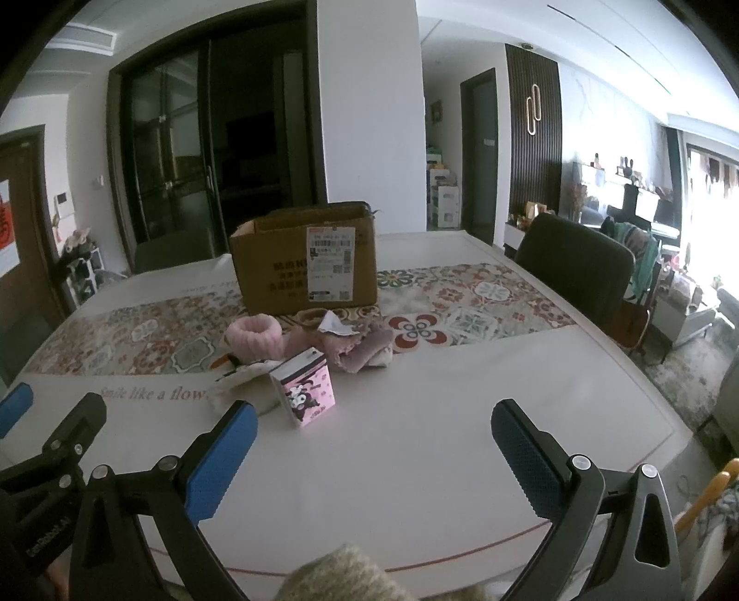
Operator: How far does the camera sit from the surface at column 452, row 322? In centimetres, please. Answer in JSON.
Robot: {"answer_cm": 44.0}
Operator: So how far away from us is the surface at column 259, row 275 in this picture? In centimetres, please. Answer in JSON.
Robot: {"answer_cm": 43.6}
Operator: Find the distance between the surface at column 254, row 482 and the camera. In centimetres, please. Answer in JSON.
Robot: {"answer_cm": 22.2}
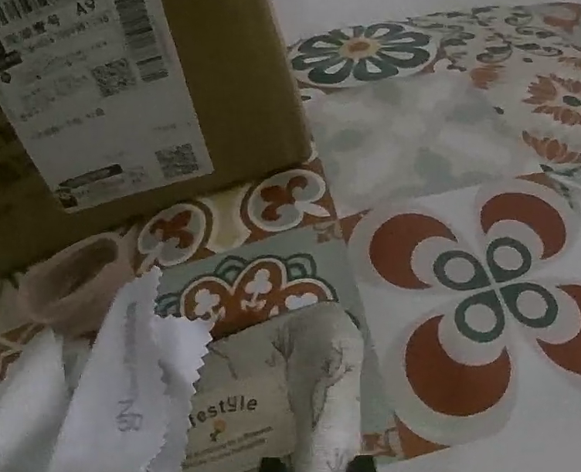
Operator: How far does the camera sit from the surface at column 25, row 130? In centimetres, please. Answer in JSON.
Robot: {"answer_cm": 17.4}
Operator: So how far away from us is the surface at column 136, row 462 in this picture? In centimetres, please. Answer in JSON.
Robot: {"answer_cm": 12.8}
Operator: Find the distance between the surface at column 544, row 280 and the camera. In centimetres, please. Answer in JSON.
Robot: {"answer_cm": 14.8}
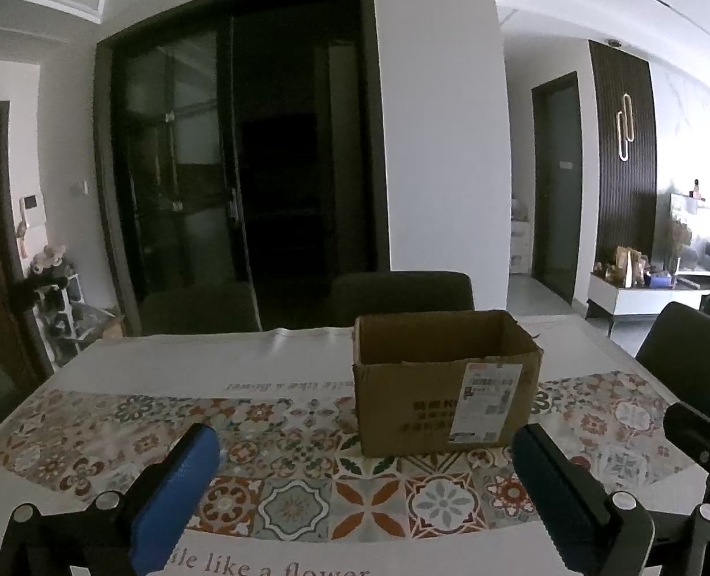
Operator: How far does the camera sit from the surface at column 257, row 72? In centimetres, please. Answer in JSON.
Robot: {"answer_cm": 155.5}
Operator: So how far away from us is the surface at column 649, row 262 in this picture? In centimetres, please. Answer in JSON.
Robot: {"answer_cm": 230.2}
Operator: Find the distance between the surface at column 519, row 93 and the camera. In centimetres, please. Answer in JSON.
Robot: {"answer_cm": 319.0}
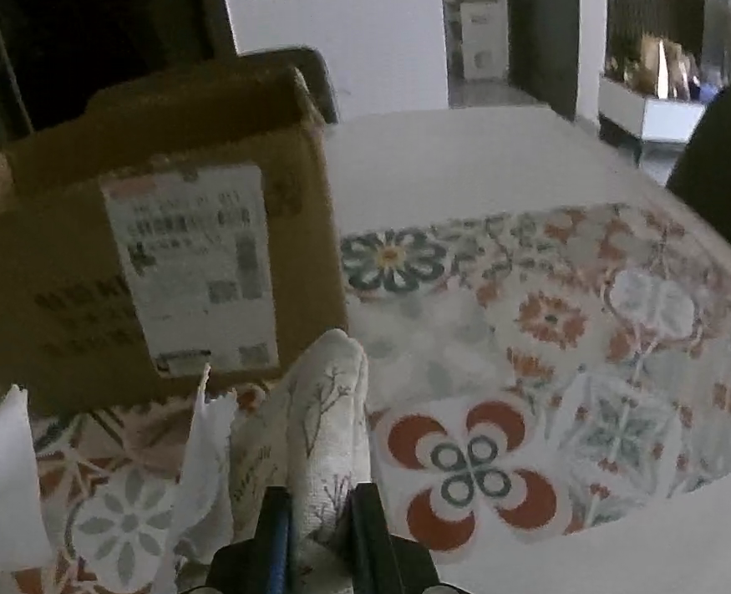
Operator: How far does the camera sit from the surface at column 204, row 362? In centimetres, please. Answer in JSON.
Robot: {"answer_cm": 28.8}
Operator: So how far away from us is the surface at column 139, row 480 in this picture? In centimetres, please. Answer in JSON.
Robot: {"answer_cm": 25.5}
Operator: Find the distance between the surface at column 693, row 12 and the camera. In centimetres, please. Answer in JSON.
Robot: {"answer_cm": 205.4}
